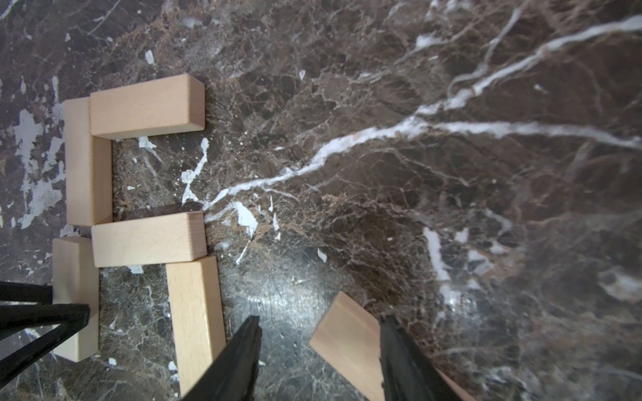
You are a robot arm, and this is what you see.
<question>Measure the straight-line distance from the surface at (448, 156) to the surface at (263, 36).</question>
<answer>Close to 12.7 cm.</answer>
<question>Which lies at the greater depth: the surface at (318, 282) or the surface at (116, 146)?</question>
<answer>I think the surface at (116, 146).</answer>
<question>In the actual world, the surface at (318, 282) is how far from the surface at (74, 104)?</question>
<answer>Roughly 21.7 cm.</answer>
